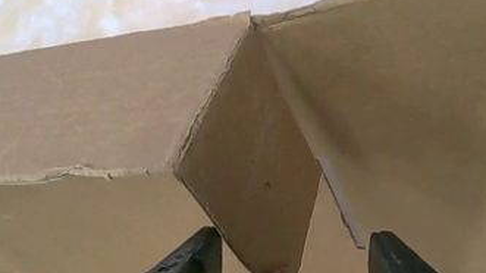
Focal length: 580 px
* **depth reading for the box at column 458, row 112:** 6.5 inches
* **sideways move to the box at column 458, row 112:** 1.9 inches to the right
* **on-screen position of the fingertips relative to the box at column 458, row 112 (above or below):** below
